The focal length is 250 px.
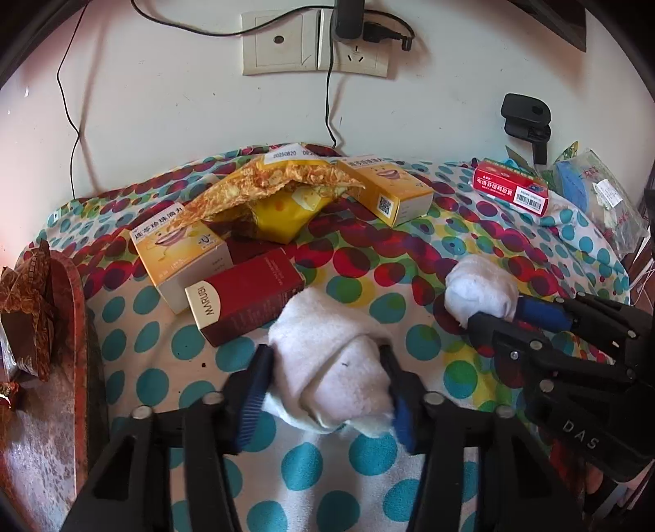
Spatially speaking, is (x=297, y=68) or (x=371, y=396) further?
(x=297, y=68)

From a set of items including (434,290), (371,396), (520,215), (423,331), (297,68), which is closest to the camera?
(371,396)

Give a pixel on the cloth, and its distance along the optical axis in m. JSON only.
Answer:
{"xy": [331, 368], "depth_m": 0.089}

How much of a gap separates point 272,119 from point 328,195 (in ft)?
0.648

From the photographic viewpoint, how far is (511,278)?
132mm

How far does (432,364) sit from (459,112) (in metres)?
0.350

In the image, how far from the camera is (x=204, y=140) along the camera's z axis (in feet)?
0.846

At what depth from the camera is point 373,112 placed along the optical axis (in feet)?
0.869

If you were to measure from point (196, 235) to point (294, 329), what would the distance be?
0.097 meters

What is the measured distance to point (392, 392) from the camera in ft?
0.278

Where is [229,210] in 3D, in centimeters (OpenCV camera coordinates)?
(-6.1, -4.7, 15.1)

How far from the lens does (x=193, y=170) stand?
0.256 metres

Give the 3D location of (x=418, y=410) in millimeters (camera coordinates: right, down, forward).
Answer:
(31, 42, 70)

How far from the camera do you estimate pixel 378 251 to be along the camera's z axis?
0.629ft

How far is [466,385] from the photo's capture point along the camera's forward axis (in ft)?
0.407

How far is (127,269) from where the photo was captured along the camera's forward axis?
17.0cm

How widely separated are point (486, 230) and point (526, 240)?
5.1cm

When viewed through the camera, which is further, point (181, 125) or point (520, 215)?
point (520, 215)
